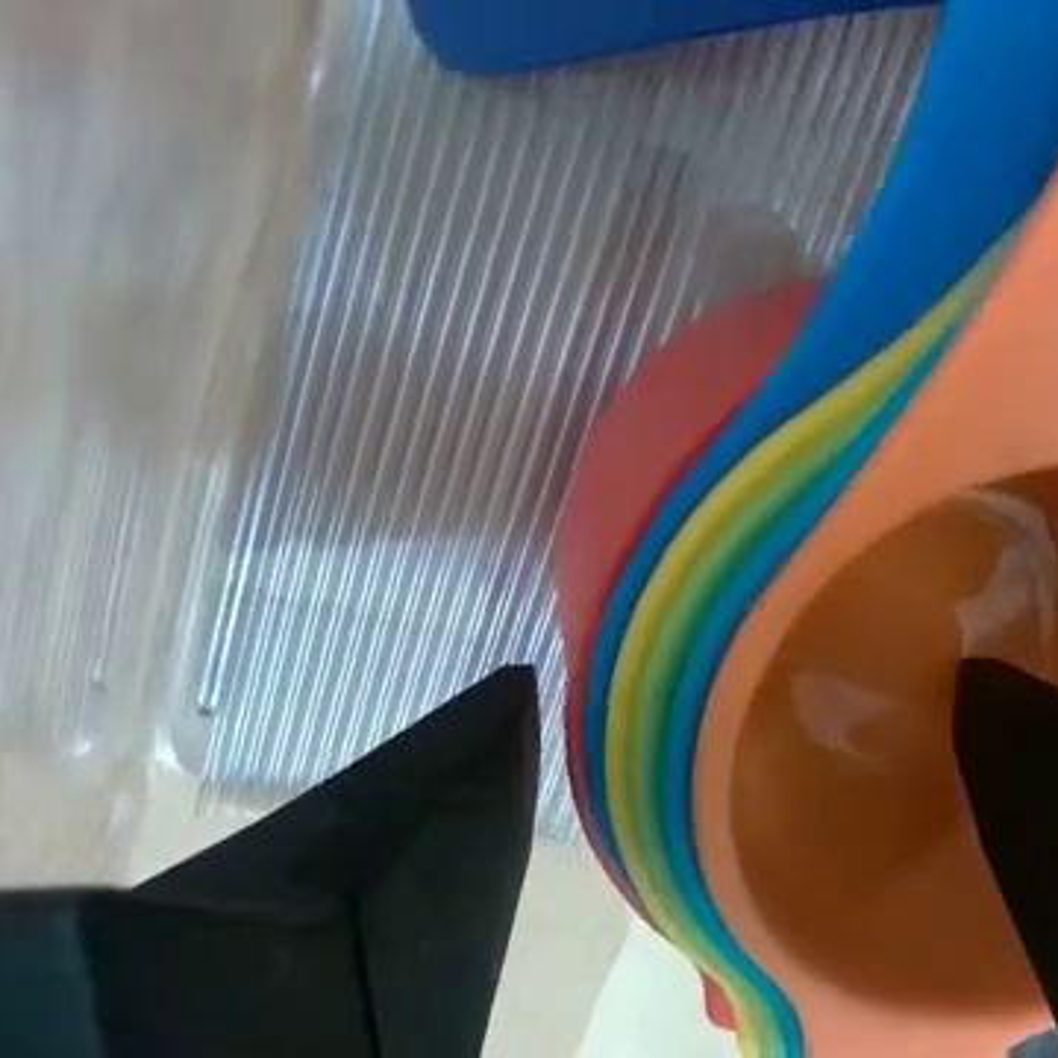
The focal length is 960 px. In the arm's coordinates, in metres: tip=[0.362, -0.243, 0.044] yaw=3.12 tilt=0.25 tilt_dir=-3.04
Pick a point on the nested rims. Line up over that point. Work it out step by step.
Nested rims: at (662, 692)
Going straight down, the gripper lands at: (643, 557)
Gap right in the picture ≈ -0.015 m
Gap up in the picture ≈ 0.014 m, ignoring height (the point only appears below the landing spot because of the viewpoint)
Picture right, in the arm's axes = (cos(yaw), sin(yaw)) = (cos(3.12), sin(3.12)) = (-1.000, 0.022)
Picture up, in the arm's axes = (-sin(yaw), cos(yaw)) = (-0.022, -1.000)
Move = gap right × picture right + gap up × picture up = -0.015 × (-1.000, 0.022) + 0.014 × (-0.022, -1.000) = (0.015, -0.014) m
Goal = tip + move = (0.362, -0.243) + (0.015, -0.014) = (0.377, -0.257) m
Length of the move = √(0.015² + (-0.014)²) = 0.021 m
Lined up to begin with (within 0.02 m)? 0.021 ≥ 0.02, so no
